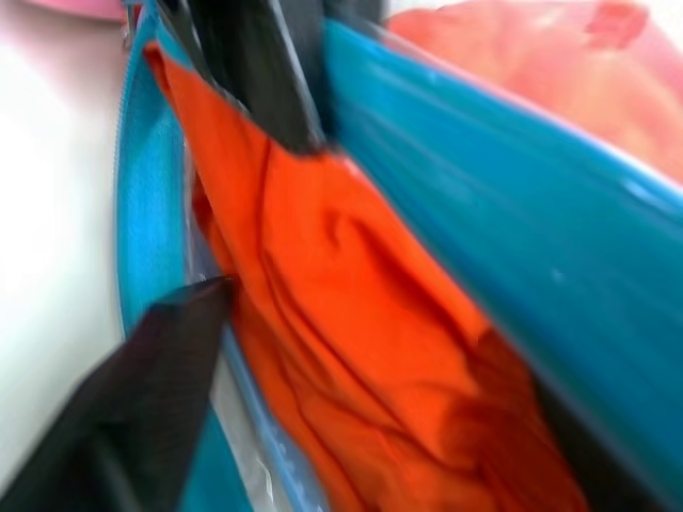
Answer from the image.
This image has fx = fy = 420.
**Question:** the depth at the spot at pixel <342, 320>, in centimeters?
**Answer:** The camera is 8.2 centimeters from the spot at pixel <342, 320>.

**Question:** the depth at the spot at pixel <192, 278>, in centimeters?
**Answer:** The camera is 11.0 centimeters from the spot at pixel <192, 278>.

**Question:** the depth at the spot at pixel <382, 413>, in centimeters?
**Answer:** The camera is 7.9 centimeters from the spot at pixel <382, 413>.

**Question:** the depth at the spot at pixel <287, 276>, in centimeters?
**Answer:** The camera is 8.4 centimeters from the spot at pixel <287, 276>.

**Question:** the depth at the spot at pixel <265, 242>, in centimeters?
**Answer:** The camera is 8.6 centimeters from the spot at pixel <265, 242>.

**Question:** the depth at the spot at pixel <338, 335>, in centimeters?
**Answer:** The camera is 8.1 centimeters from the spot at pixel <338, 335>.

